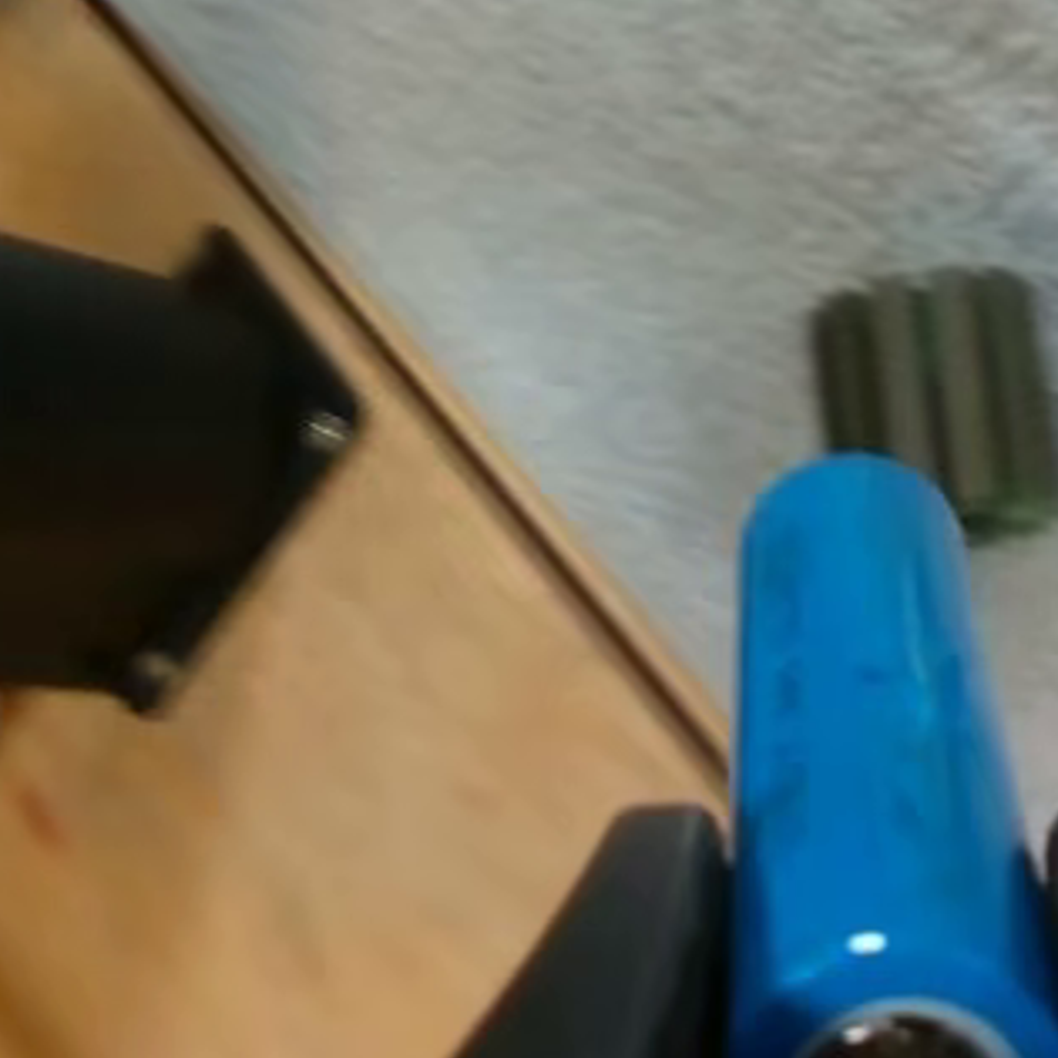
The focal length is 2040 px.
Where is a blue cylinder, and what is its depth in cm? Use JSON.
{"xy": [885, 885], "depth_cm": 9.5}
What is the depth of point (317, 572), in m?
0.458
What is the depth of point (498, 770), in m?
0.415
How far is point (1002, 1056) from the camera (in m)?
0.091
